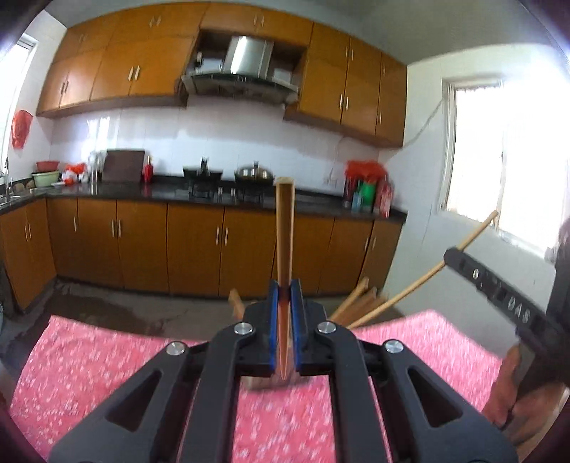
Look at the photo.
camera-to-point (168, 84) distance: 1.12 metres.
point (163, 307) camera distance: 1.31 metres.
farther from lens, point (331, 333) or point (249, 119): Point (249, 119).
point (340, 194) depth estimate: 2.15 metres.
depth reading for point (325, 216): 1.55 metres.
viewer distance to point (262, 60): 1.29 metres.
